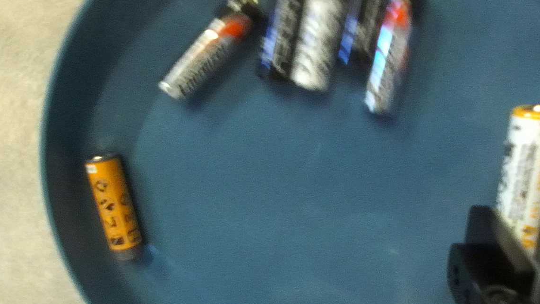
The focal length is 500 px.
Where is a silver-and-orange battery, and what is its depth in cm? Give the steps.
Pixel: (205, 54)
Endpoints: (198, 36), (227, 59)
Span in pixels = sqrt((227 - 198)^2 + (59 - 36)^2) = 37 px
True span ≈ 1.4 cm
Depth = focal length * true span / span in pixels = 500 * 1.4 / 37 = 18.9 cm
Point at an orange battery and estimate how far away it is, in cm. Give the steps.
Pixel: (113, 206)
Endpoints: (98, 211), (132, 202)
Span in pixels = sqrt((132 - 98)^2 + (211 - 202)^2) = 35 px
True span ≈ 1.5 cm
Depth = focal length * true span / span in pixels = 500 * 1.5 / 35 = 21.4 cm
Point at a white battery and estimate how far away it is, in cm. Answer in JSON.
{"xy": [529, 168], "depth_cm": 13.5}
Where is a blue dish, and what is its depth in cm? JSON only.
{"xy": [278, 239], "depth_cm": 23.8}
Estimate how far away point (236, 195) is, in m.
0.23
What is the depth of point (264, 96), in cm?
21.3
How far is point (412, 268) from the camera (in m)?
0.24
